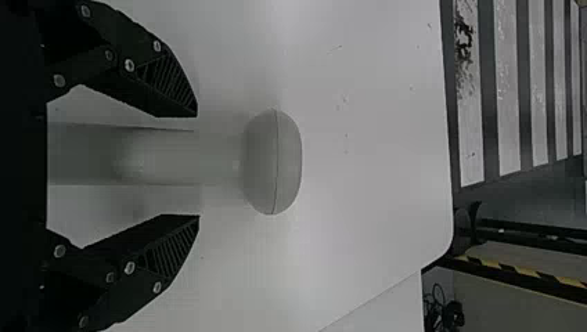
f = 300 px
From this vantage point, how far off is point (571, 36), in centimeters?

413.9

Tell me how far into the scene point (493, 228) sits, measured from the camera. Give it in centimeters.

232.0

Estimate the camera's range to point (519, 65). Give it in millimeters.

2877

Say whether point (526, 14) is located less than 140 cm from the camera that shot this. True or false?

False.

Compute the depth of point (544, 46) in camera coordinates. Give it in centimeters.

337.8

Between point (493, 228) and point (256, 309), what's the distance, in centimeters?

262.2

